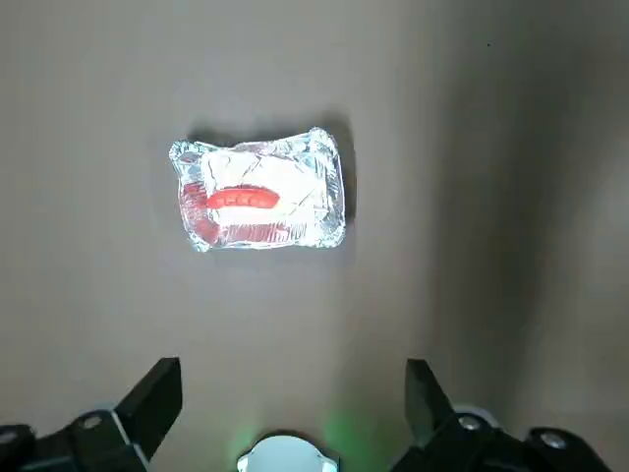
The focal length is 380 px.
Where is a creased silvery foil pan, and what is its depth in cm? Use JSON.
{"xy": [296, 169], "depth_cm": 52.4}
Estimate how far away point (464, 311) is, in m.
0.595
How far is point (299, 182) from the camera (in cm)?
53.1
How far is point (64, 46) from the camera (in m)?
0.505
